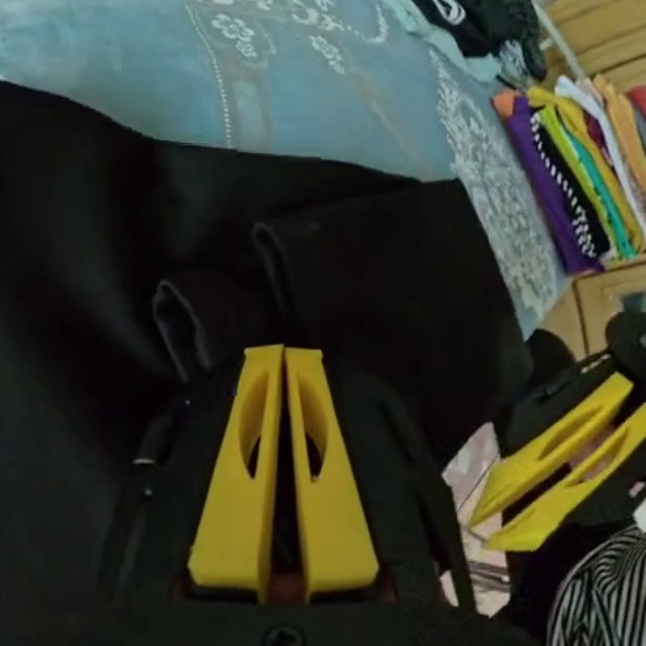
From the lens, the spot at <239, 237> is about nine inches away.
The spot at <561, 115> sits twenty-nine inches from the camera.
Comparing how far the spot at <74, 127> and the spot at <558, 151> are from the camera, the nearer is the spot at <74, 127>.
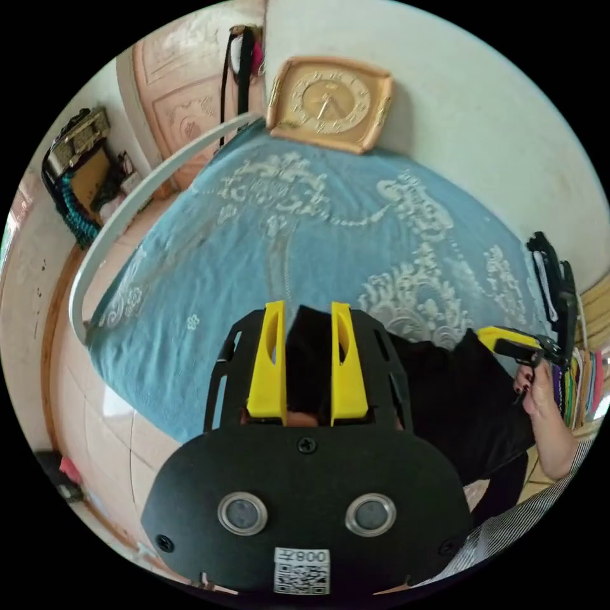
From the lens, the spot at <203, 231> is about fourteen inches away.
The spot at <319, 251> sits fifteen inches from the camera.
Comparing how far the spot at <246, 448> and the spot at <298, 276> are from the camera, the nearer is the spot at <246, 448>.
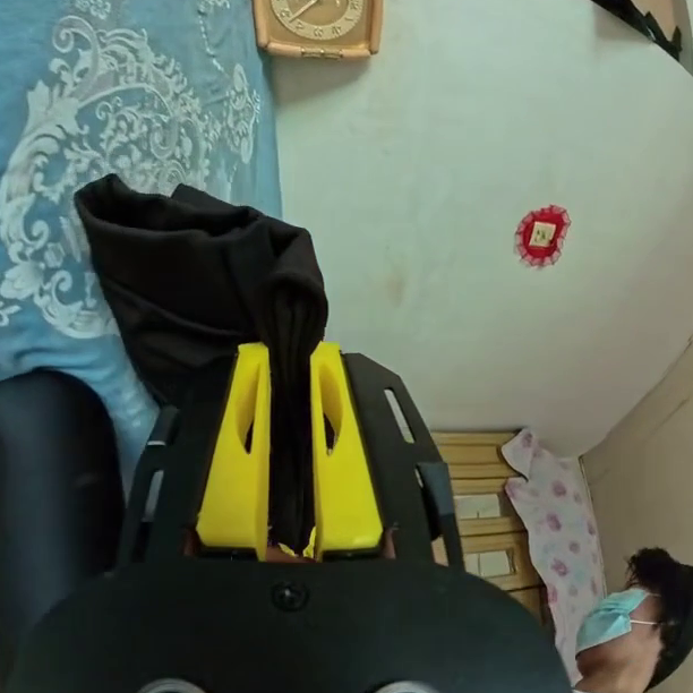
From the lens, the spot at <522, 453> is about eighty-nine inches away.
The spot at <220, 85> sits twenty-two inches from the camera.
Comparing how far the spot at <403, 332> and the spot at <448, 168> are from the camera, the nearer is the spot at <448, 168>.
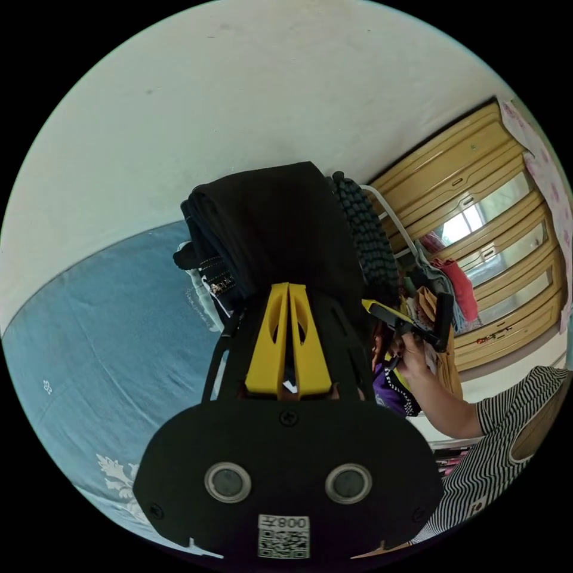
From the lens, the spot at <311, 418> is about two inches away.
The spot at <259, 419> sits two inches from the camera.
